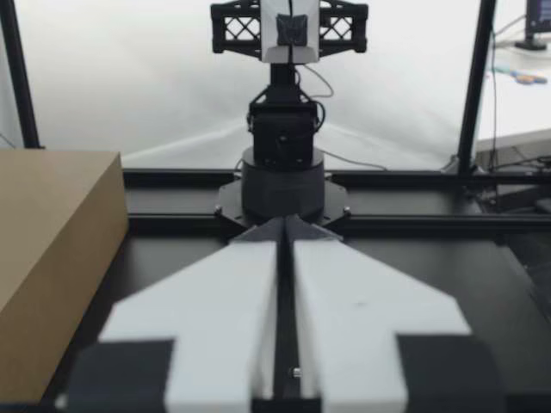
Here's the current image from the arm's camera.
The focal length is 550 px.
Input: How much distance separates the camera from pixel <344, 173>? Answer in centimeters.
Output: approximately 93.9 cm
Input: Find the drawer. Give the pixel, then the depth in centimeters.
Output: The camera can't see the drawer from here.
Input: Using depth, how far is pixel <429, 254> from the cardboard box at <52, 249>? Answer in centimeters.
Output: approximately 46.8 cm
